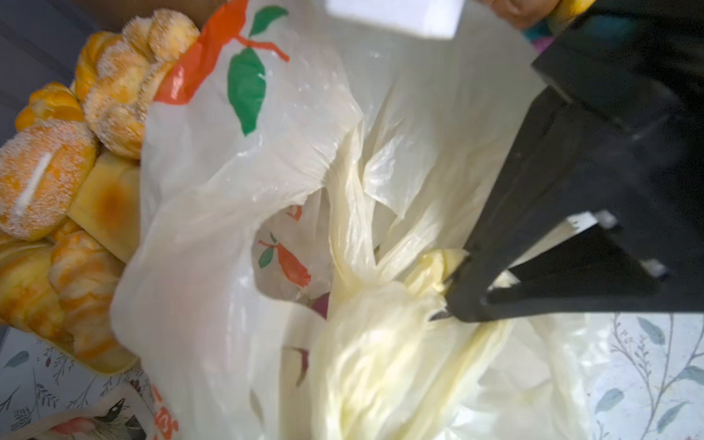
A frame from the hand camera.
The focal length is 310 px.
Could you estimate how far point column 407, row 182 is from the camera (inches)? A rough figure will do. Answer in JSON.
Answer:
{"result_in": 6}
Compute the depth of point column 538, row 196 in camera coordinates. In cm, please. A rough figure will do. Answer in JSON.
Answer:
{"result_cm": 9}
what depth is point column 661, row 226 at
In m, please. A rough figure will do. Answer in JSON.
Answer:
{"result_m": 0.08}
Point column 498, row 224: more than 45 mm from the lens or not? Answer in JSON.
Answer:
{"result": true}
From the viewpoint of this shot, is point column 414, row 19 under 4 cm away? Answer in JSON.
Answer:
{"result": false}
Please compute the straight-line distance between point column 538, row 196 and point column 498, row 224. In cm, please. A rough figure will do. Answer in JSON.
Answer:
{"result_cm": 2}
